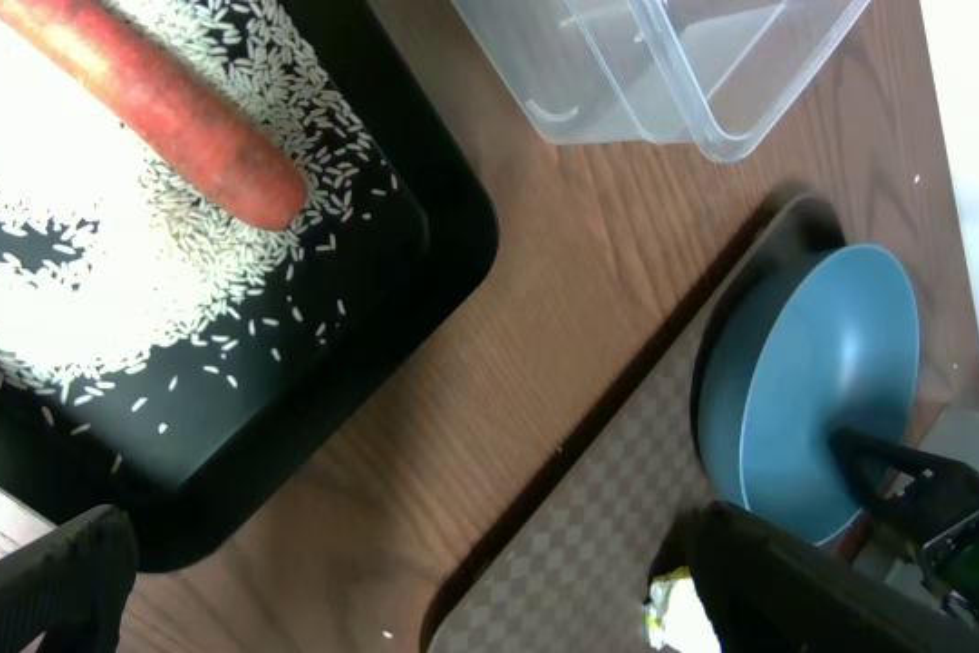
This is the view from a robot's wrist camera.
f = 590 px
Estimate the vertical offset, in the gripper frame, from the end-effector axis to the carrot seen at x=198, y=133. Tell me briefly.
Estimate: 0.045 m up.
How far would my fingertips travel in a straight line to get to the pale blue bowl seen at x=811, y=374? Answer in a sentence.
I estimate 0.439 m.
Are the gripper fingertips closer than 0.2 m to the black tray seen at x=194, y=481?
yes
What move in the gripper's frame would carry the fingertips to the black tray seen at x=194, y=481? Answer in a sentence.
The gripper should go 0.086 m left, 0.084 m down and 0.110 m forward.
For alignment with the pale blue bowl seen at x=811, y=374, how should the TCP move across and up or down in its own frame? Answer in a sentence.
You'd move 0.289 m right and 0.145 m down.
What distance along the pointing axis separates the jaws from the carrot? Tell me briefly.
About 0.126 m.
